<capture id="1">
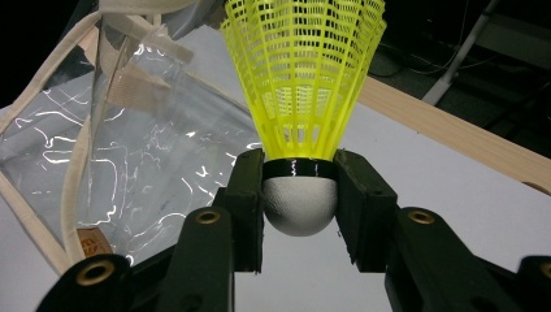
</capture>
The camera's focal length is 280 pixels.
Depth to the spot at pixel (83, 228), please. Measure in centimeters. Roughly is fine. Close to 21 cm.
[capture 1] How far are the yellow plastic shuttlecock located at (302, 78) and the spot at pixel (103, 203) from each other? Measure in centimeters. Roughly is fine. I get 26 cm.
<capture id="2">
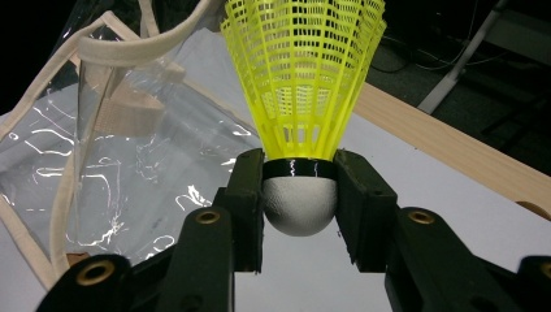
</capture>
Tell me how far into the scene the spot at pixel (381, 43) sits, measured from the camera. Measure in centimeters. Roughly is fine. It's 168 cm away.
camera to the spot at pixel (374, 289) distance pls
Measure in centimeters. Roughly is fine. Estimated at 24 cm.
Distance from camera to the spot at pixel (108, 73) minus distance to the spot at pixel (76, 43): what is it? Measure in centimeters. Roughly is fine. My estimate is -8 cm.
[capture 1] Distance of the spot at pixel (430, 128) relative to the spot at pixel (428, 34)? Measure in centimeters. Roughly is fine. Best guess: 172 cm.
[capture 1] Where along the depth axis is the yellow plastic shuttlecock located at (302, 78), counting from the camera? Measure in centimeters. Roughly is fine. Roughly 8 cm.
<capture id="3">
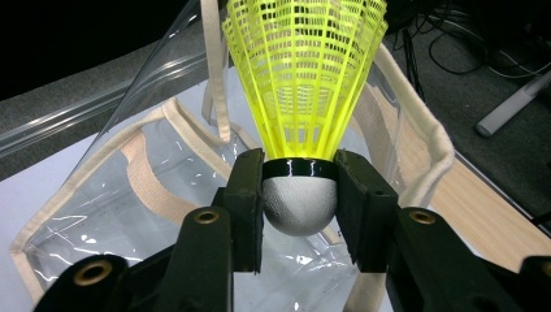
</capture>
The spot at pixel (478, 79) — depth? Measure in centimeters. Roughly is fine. About 132 cm.
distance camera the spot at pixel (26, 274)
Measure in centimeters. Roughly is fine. Estimated at 25 cm.
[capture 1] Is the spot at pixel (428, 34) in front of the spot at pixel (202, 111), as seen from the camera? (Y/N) N
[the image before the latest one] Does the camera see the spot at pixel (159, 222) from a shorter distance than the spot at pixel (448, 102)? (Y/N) Y
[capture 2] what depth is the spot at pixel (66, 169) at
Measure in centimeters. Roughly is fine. 20 cm or so.
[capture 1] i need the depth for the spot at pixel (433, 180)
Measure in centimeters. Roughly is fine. The camera is 31 cm from the spot at pixel (433, 180).
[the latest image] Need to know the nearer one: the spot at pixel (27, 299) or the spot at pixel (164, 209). The spot at pixel (164, 209) is closer.
